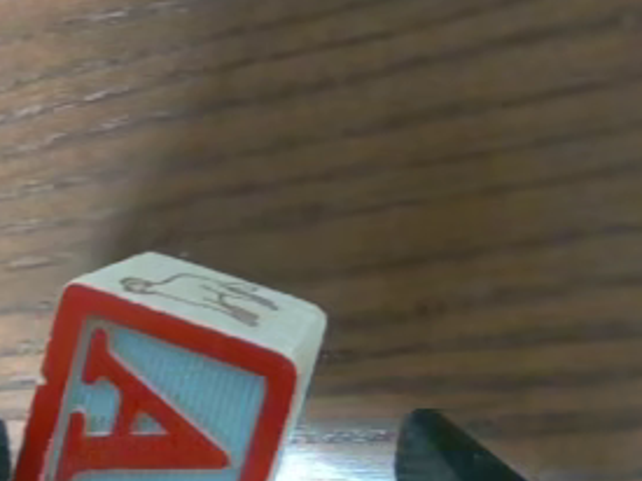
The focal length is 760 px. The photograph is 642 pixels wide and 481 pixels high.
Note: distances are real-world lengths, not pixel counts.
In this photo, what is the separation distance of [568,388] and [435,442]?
3.3 centimetres

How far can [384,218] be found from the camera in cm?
11.4

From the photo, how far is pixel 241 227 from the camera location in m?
0.116

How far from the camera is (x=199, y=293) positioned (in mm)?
96

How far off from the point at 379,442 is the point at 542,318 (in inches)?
1.16

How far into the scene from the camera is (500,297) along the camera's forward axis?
113 millimetres

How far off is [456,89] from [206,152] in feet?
0.124

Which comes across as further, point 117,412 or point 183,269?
point 183,269

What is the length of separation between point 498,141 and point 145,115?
0.052 m

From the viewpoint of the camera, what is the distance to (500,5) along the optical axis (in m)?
0.109

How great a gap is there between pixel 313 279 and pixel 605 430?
45 millimetres

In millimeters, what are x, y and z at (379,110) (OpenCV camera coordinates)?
(8, -19, 112)

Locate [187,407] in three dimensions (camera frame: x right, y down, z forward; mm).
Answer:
(-15, 19, 84)

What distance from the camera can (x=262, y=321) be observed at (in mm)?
93

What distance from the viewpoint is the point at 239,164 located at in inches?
4.53

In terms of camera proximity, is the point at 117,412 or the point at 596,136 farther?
the point at 596,136

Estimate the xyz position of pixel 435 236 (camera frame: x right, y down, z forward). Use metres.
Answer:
(0.016, -0.001, 0.113)

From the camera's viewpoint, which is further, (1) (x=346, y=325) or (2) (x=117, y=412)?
(1) (x=346, y=325)

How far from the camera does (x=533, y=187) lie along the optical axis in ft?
0.365

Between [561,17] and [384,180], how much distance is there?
3.3 cm

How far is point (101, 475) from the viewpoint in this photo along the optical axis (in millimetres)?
87
